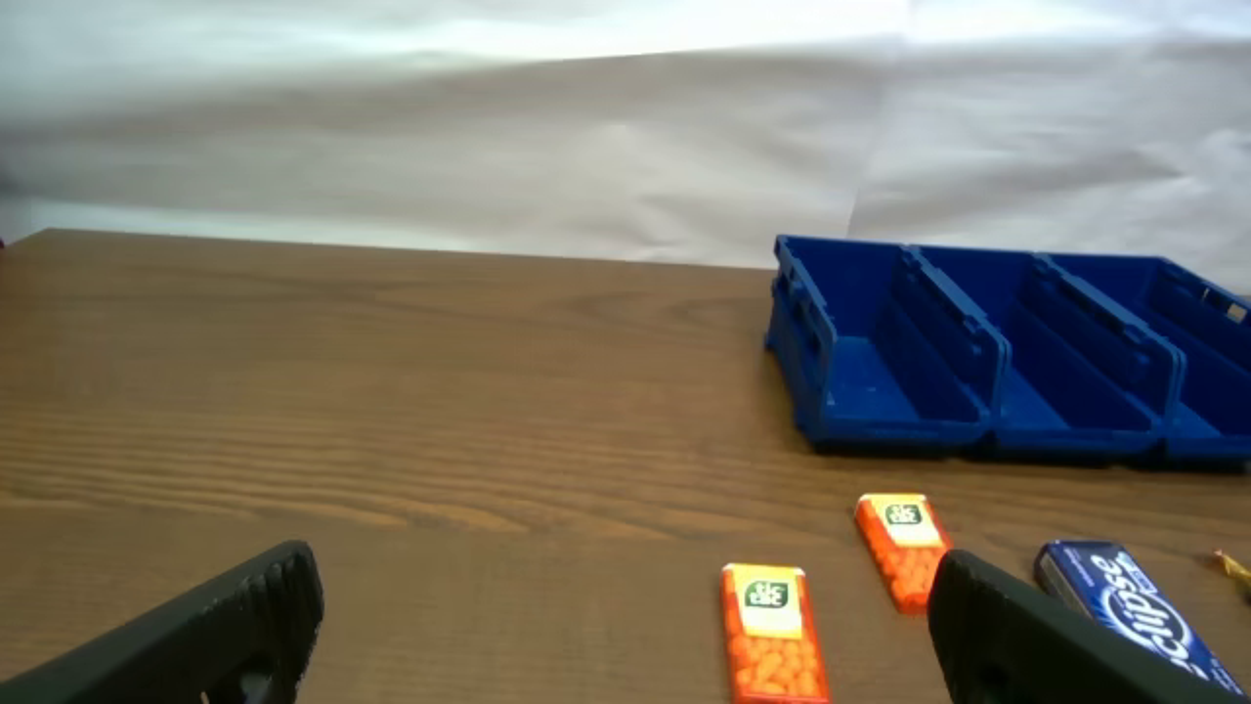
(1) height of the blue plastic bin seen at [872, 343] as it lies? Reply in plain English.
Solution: Its top is 8.3 centimeters up.
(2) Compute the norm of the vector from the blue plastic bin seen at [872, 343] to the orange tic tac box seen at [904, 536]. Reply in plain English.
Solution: They're about 21.7 centimeters apart.
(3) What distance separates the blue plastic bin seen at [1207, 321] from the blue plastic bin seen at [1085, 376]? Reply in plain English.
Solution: roughly 9.9 centimeters
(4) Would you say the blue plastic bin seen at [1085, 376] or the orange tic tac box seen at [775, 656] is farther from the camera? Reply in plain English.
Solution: The blue plastic bin sits farther back.
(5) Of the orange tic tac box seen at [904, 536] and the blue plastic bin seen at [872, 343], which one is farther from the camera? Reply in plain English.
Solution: the blue plastic bin
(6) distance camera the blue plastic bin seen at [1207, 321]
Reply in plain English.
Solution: About 42.3 centimeters.
